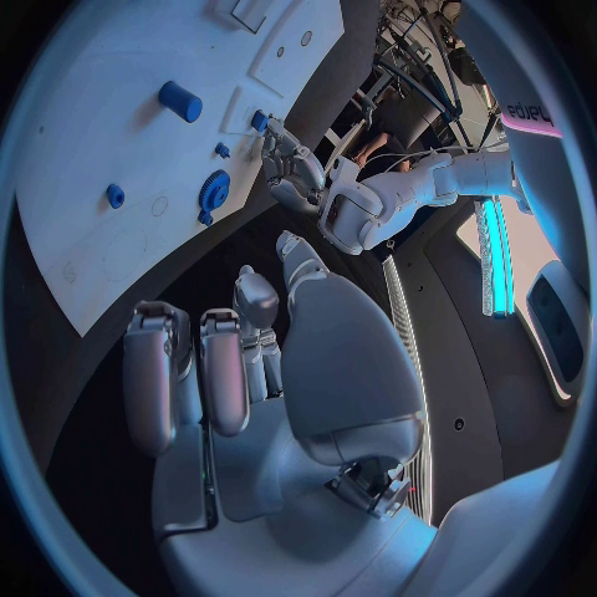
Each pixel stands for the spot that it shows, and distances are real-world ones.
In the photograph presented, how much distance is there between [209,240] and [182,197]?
17.3 cm

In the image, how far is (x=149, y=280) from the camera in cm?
21.7

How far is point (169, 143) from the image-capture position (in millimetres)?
112

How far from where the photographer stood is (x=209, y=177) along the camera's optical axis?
0.208 m

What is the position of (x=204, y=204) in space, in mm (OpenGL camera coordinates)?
(-139, 117, -225)

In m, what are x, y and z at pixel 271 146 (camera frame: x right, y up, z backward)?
(-0.037, 0.203, -0.234)

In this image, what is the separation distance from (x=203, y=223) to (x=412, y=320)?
2.325m

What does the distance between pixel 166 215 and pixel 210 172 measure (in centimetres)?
8.3

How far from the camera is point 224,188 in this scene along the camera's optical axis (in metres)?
0.238

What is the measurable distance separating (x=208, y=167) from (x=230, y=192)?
0.337 feet

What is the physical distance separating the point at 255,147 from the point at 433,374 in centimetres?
197.2

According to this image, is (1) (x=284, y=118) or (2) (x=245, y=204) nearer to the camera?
(1) (x=284, y=118)

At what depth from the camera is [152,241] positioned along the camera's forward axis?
0.175 meters

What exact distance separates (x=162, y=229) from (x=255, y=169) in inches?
8.62

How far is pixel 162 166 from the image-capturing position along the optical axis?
0.123m

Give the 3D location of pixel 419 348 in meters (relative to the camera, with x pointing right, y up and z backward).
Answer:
(1.434, -0.461, -1.561)

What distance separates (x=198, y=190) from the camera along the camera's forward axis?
0.206 metres

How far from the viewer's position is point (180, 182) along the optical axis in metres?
0.164

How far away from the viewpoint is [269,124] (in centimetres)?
20.6
